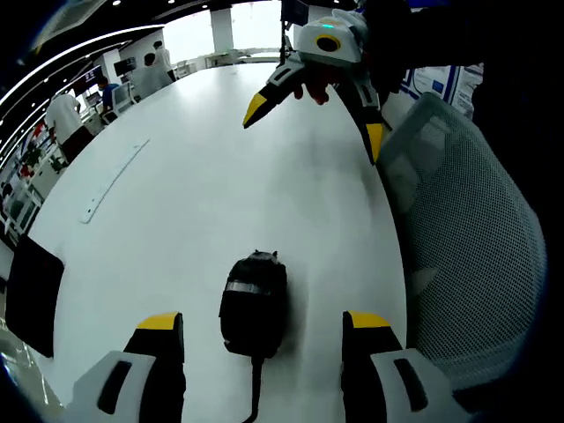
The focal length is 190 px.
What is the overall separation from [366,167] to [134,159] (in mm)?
540

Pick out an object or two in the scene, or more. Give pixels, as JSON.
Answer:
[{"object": "thin black strap", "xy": [256, 391]}]

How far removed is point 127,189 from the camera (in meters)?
0.31

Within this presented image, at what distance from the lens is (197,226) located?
0.810ft

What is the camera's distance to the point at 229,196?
27.4 cm

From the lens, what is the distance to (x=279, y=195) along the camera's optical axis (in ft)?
0.89

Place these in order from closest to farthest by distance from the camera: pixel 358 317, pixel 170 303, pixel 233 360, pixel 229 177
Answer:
pixel 358 317 → pixel 233 360 → pixel 170 303 → pixel 229 177

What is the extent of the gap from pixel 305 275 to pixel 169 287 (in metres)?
0.17

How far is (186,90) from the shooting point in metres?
0.70

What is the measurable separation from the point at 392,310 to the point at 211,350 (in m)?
0.21

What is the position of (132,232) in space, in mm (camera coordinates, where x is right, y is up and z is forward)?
(-236, -15, 249)

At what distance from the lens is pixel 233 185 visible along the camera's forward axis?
286mm

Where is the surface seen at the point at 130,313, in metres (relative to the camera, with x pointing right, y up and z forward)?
(-0.196, -0.124, 0.178)

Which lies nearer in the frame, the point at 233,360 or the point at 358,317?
the point at 358,317

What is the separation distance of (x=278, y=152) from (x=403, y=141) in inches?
9.40

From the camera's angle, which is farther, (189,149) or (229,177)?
(189,149)

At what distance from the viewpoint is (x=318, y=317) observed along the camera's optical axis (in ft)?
0.58

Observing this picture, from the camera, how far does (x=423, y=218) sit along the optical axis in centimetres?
21.4
